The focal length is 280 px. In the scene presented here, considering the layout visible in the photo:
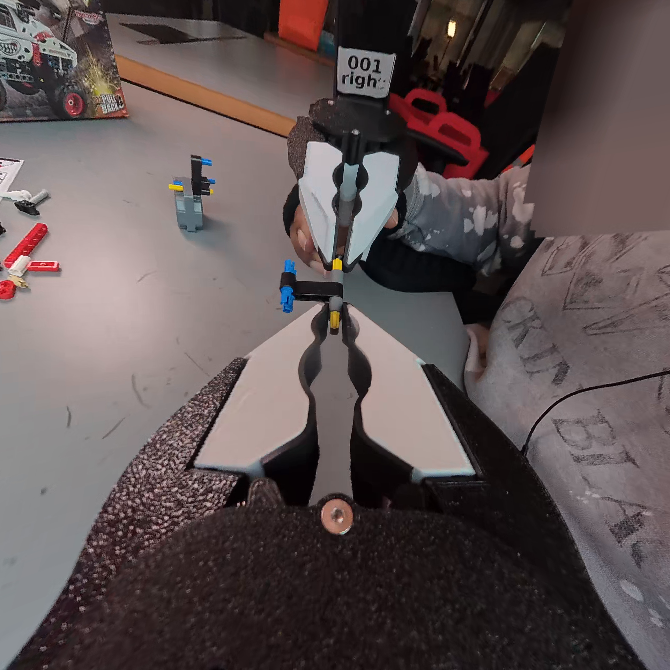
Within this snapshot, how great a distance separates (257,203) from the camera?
37.0cm

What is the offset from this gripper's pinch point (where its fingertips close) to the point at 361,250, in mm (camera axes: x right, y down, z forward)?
(15, -34, 7)

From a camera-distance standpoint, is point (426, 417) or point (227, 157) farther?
point (227, 157)

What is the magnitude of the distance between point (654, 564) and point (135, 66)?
2.842ft

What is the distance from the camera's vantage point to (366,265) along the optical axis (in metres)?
0.332

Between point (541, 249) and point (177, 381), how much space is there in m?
0.331

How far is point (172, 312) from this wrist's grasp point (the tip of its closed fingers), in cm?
14.6

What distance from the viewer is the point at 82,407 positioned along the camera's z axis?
16.2cm

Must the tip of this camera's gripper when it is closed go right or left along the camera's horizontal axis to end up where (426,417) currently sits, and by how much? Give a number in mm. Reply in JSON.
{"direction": "right", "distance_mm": 25}

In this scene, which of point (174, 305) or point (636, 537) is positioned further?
point (174, 305)

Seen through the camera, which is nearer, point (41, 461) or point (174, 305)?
point (41, 461)

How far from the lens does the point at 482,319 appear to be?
375mm

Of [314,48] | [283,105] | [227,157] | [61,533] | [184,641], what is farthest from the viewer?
[314,48]

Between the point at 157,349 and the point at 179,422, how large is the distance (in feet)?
0.493

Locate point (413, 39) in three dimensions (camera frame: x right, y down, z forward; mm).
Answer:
(1031, -3866, 3684)

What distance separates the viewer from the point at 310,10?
190.3cm

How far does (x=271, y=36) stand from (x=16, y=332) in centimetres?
270.4

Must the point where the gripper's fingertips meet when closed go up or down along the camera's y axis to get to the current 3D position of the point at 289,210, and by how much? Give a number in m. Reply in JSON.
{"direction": "up", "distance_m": 0.081}

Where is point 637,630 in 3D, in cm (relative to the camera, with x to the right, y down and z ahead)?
(15.8, 15.4, 14.7)

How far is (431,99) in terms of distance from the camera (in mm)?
1112

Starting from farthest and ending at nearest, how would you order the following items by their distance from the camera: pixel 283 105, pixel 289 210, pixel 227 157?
1. pixel 283 105
2. pixel 227 157
3. pixel 289 210

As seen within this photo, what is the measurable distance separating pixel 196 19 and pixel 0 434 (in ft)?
14.728

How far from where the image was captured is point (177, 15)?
2.716 m

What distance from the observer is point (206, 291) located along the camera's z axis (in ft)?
0.809

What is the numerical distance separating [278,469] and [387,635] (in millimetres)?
36

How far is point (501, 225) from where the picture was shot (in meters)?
0.331

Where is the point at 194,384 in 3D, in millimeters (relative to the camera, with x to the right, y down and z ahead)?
(-95, 33, 189)
